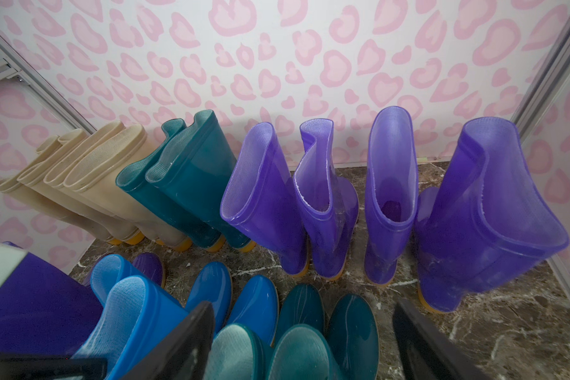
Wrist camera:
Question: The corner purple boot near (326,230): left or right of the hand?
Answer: right

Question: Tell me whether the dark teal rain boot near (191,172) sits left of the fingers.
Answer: yes

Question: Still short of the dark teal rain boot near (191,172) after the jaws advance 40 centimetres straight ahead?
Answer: no

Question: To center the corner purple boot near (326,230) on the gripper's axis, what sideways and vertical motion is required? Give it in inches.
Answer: 1.1 inches to the right; 2.4 inches down

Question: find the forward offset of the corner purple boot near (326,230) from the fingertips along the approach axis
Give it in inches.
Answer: 5.6 inches

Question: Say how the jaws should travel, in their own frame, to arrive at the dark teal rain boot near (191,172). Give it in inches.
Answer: 7.1 inches to the left; 1.5 inches down; 10.0 inches forward

